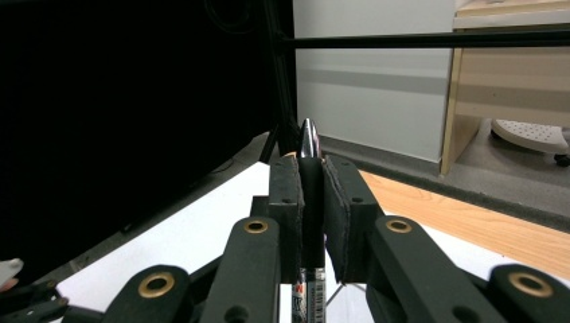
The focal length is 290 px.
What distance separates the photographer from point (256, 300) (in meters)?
0.048

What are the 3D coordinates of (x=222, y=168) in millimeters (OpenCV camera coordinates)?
(-404, 51, 1910)

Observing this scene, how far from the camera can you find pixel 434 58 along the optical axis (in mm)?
1214

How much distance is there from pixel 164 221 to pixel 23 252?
3.185 feet

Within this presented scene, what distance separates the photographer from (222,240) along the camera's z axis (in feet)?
1.329

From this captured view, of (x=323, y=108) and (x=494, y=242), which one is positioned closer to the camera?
(x=494, y=242)

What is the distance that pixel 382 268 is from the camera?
0.218 feet

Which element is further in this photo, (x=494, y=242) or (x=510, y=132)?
(x=510, y=132)

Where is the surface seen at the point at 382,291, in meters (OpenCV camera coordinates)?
(0.023, 0.030, 0.067)

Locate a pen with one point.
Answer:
(308, 202)

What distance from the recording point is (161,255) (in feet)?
1.304

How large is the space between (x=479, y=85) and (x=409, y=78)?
274mm

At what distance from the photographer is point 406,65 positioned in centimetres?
129.8

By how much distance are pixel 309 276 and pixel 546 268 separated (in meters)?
0.370

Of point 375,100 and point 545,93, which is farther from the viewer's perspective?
point 375,100

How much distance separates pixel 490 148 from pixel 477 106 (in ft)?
1.717

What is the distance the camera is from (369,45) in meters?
1.043

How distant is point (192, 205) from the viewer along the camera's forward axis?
484 mm
